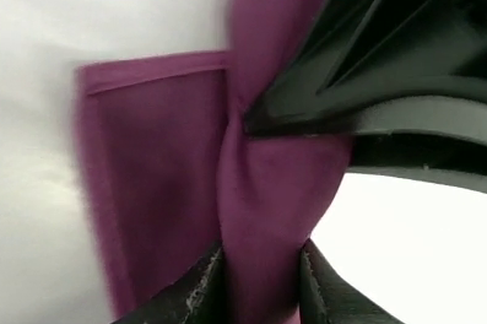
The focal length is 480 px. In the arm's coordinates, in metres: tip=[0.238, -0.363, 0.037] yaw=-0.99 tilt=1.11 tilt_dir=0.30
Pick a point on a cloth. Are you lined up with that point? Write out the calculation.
Cloth: pixel (178, 182)
Spot straight below the gripper: (257, 250)
Error right in the picture ≈ -0.018 m
Error up in the picture ≈ 0.023 m
Picture right, in the arm's axes = (cos(yaw), sin(yaw)) = (cos(-0.99), sin(-0.99)) = (0.549, -0.836)
Picture up, in the arm's axes = (-sin(yaw), cos(yaw)) = (0.836, 0.549)
Move = error right × picture right + error up × picture up = -0.018 × (0.549, -0.836) + 0.023 × (0.836, 0.549) = (0.009, 0.028) m
New position = tip + move = (0.238, -0.363) + (0.009, 0.028) = (0.247, -0.335) m
Distance to move = √(0.009² + 0.028²) = 0.029 m
Lined up (within 0.02 m)? 0.029 ≥ 0.02, so no
